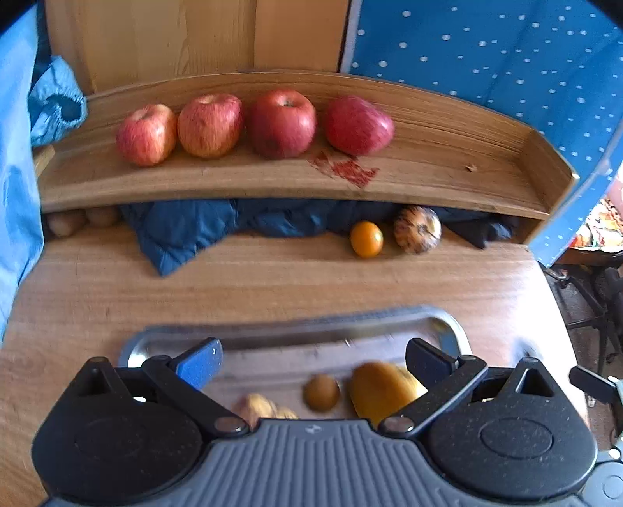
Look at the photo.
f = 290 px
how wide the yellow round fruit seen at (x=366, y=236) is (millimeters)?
It's about 33 millimeters across.
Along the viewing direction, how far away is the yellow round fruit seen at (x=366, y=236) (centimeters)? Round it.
28 centimeters from the camera.
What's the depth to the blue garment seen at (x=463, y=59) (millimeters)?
It's 224 millimeters away.
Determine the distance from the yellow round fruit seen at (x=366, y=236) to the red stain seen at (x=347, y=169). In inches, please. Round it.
Roughly 3 inches in a straight line.
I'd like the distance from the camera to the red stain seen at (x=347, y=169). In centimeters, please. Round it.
Maybe 26 centimeters.
